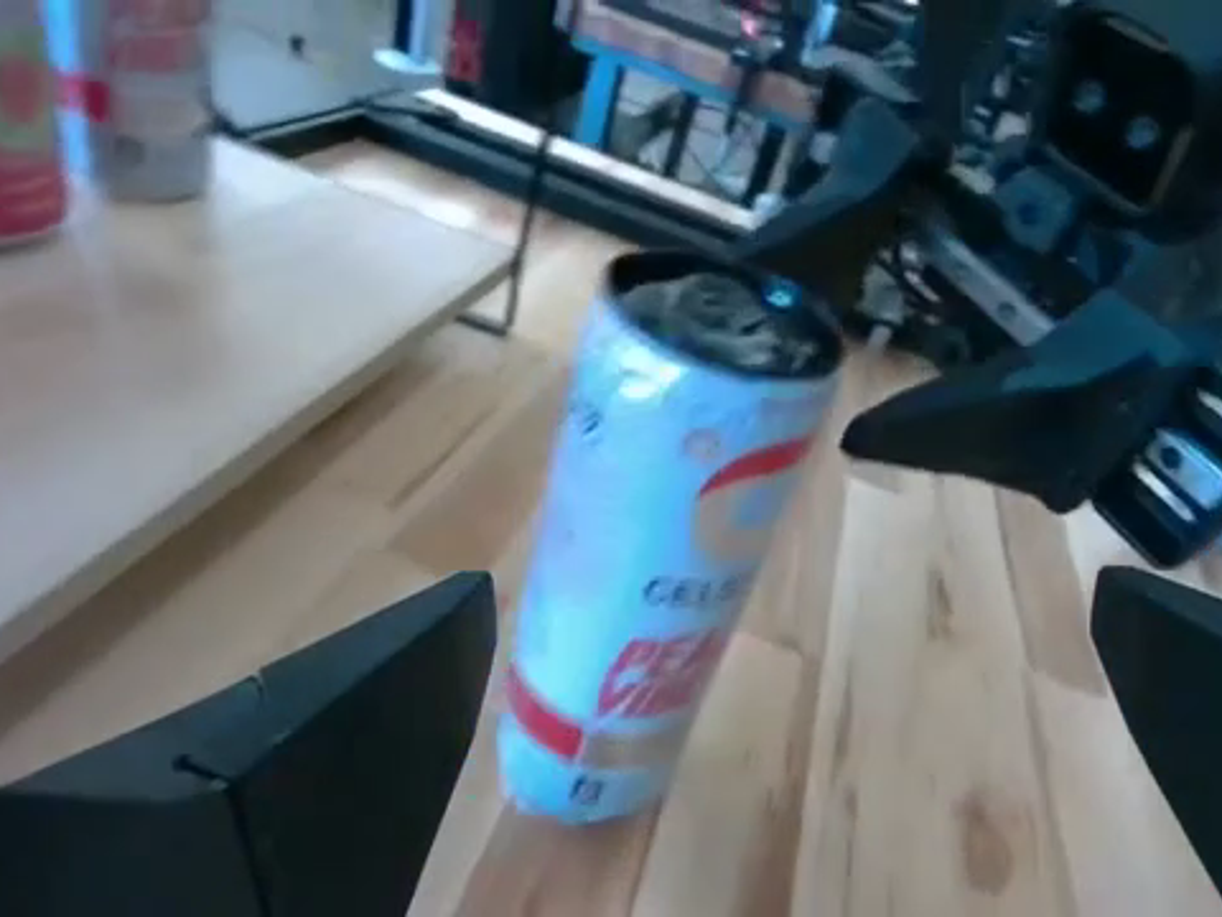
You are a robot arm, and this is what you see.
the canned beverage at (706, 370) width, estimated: 5.0 centimetres
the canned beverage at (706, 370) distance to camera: 15.6 centimetres
